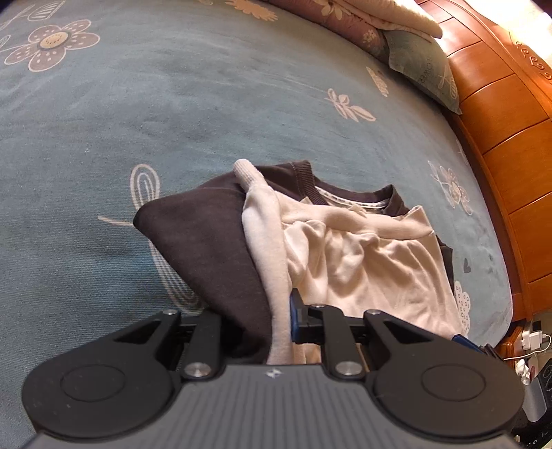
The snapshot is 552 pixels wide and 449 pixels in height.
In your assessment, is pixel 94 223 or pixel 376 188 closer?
pixel 94 223

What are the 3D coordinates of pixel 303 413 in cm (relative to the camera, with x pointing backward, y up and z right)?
(-4.6, -4.0, 0.7)

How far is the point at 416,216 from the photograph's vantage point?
1.128ft

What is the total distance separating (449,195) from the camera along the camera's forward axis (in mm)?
512

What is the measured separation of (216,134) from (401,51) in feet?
2.68

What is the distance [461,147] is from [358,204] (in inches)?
34.20

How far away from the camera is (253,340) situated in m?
0.10

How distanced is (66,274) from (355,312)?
25.2 cm

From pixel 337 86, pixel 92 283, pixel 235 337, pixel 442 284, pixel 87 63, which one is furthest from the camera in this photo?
pixel 337 86

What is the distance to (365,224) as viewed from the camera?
0.27 metres

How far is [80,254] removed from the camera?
0.517 ft

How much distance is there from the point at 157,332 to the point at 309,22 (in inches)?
33.97

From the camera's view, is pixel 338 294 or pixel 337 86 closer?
pixel 338 294

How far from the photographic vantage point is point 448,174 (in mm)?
576

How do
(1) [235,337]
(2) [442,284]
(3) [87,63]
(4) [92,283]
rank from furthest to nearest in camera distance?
(2) [442,284] > (3) [87,63] > (4) [92,283] > (1) [235,337]

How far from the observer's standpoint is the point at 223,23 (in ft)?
1.23

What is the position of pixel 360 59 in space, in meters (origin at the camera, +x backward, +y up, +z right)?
(-0.613, 0.520, 0.264)

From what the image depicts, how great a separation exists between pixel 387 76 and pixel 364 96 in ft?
1.08

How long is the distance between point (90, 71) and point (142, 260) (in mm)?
261

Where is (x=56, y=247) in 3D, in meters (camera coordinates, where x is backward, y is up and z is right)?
(-0.148, -0.014, -0.172)

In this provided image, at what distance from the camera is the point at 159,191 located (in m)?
0.21

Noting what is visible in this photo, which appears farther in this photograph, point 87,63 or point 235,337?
point 87,63

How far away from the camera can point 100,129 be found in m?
0.20
